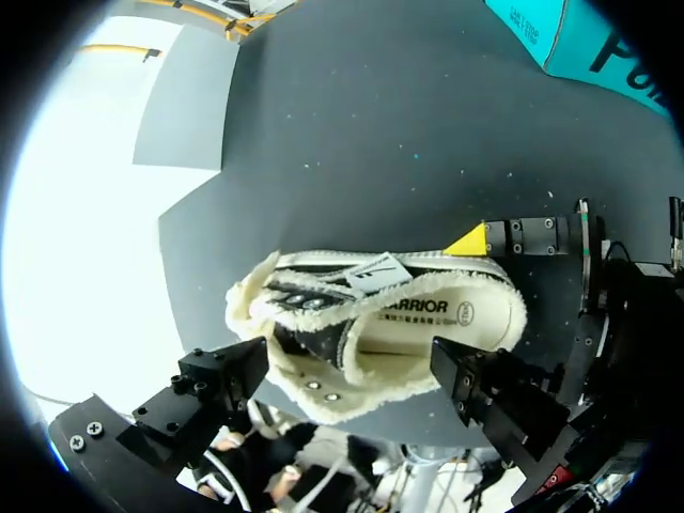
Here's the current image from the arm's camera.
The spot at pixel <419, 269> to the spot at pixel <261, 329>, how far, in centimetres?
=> about 12.2 cm
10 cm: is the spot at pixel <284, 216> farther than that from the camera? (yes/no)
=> yes
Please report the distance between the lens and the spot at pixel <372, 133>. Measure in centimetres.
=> about 17.2 cm
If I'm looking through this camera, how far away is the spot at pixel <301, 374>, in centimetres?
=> about 14.5 cm
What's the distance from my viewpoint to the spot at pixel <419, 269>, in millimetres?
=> about 139 mm
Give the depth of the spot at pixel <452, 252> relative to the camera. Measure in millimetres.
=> about 137 mm
